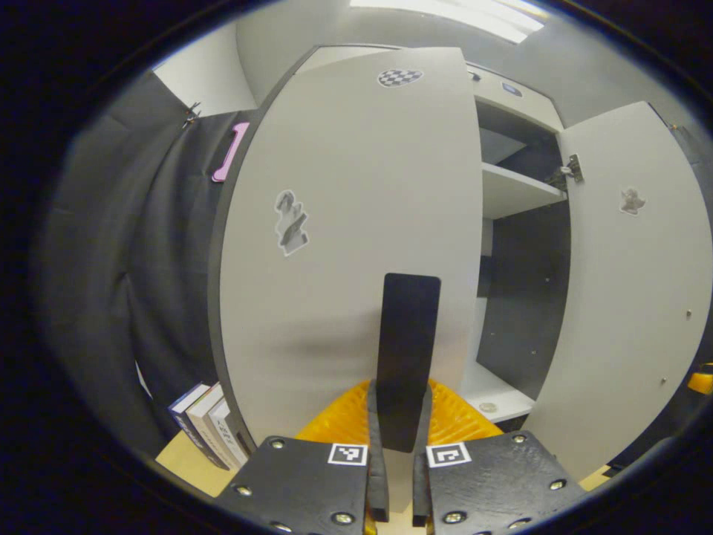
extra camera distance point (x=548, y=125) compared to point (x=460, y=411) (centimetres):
6.1
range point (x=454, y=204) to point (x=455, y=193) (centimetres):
0.9
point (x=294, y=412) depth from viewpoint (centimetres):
14.7
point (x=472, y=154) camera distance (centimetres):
14.5
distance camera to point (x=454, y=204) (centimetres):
14.3
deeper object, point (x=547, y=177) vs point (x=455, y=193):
point (x=547, y=177)
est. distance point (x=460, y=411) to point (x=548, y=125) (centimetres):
30.5
